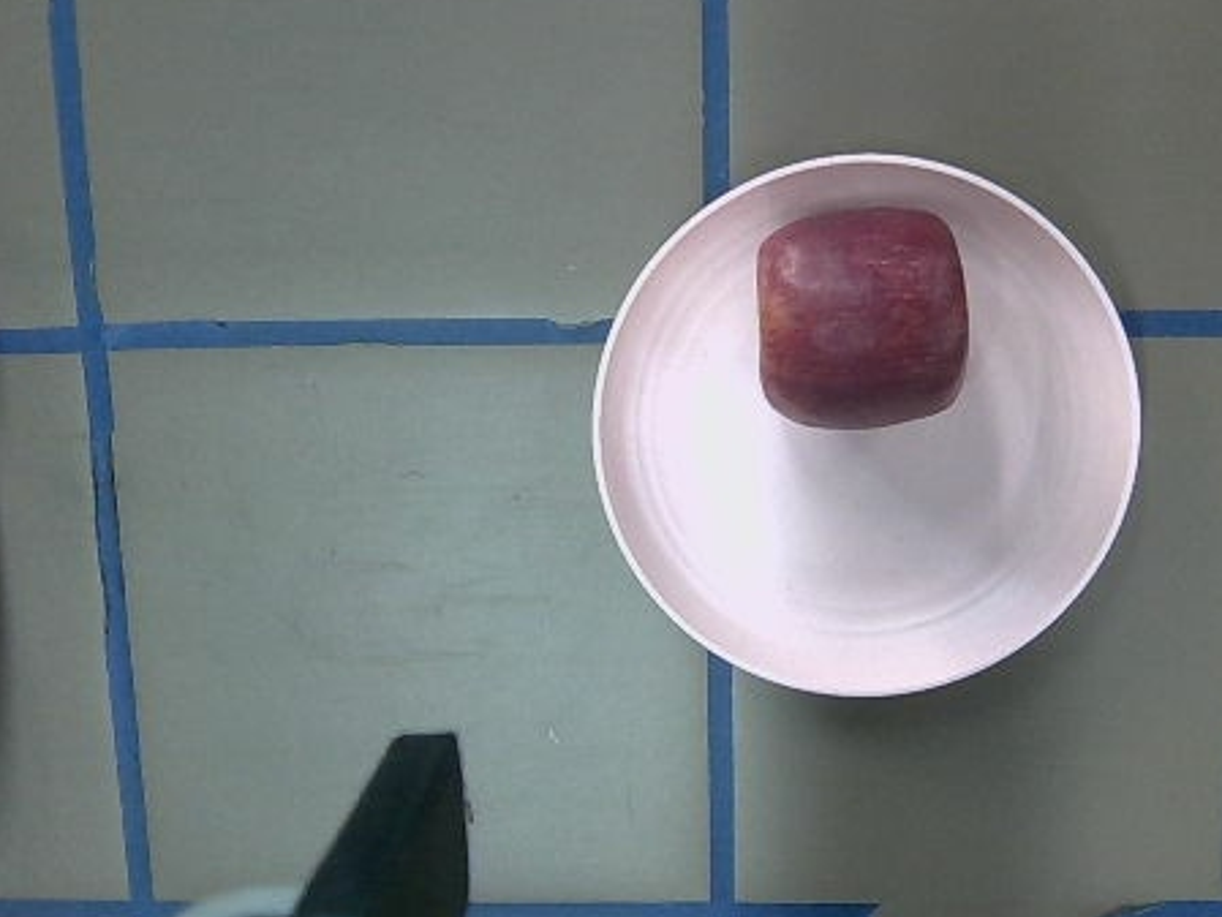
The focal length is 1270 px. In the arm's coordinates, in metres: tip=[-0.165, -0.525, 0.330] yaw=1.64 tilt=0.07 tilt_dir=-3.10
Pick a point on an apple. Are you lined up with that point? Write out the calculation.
Apple: at (864, 314)
Where the gripper would land: (801, 442)
Gap right in the picture ≈ 0.019 m
Gap up in the picture ≈ 0.050 m
Picture right, in the arm's axes = (cos(yaw), sin(yaw)) = (cos(1.64), sin(1.64)) = (-0.069, 0.998)
Picture up, in the arm's axes = (-sin(yaw), cos(yaw)) = (-0.998, -0.069)
Move = gap right * picture right + gap up * picture up = 0.019 * (-0.069, 0.998) + 0.050 * (-0.998, -0.069) = (-0.051, 0.016) m
New position = tip + move = (-0.165, -0.525) + (-0.051, 0.016) = (-0.216, -0.509) m
Distance to move = sqrt((-0.051)^2 + 0.016^2) = 0.053 m
Lined up (within 0.02 m)? 0.053 >= 0.02, so no
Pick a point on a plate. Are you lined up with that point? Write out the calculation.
Plate: at (866, 572)
Where the gripper would land: (801, 442)
Gap right in the picture ≈ 0.025 m
Gap up in the picture ≈ -0.051 m
Picture right, in the arm's axes = (cos(yaw), sin(yaw)) = (cos(1.64), sin(1.64)) = (-0.069, 0.998)
Picture up, in the arm's axes = (-sin(yaw), cos(yaw)) = (-0.998, -0.069)
Move = gap right * picture right + gap up * picture up = 0.025 * (-0.069, 0.998) + (-0.051) * (-0.998, -0.069) = (0.049, 0.028) m
New position = tip + move = (-0.165, -0.525) + (0.049, 0.028) = (-0.116, -0.497) m
Distance to move = sqrt(0.049^2 + 0.028^2) = 0.056 m
Lined up (within 0.02 m)? 0.056 >= 0.02, so no
